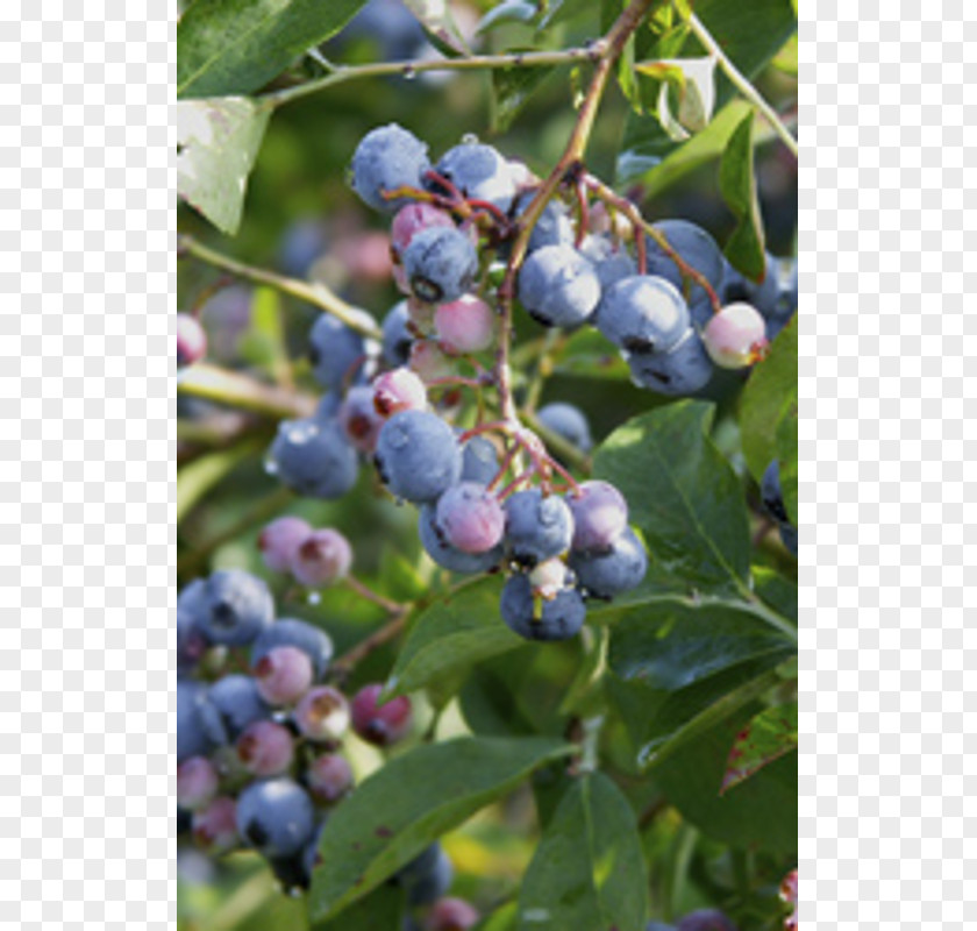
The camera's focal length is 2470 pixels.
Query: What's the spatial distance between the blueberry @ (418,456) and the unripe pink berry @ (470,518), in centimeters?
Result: 1.3 centimeters or so.
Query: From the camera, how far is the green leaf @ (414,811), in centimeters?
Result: It's 48.1 centimeters away.
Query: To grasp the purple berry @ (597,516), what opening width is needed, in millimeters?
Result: Something like 11 millimeters.
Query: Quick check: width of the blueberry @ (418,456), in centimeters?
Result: Close to 1.5 centimeters.
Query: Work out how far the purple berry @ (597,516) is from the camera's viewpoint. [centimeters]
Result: About 38.7 centimeters from the camera.
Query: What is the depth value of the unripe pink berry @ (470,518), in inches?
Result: 14.8 inches.
